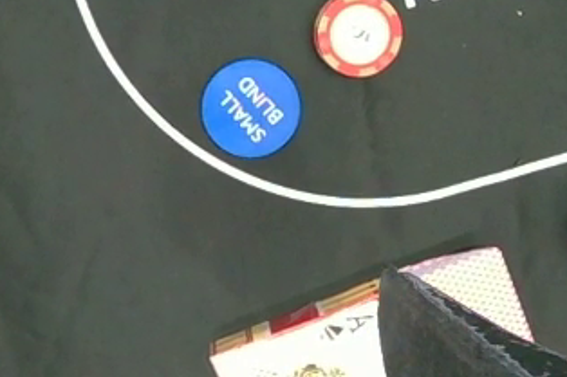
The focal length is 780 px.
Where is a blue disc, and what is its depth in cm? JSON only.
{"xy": [250, 103], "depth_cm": 38.4}
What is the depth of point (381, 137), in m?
0.388
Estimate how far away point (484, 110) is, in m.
0.385
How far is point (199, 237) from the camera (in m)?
0.399
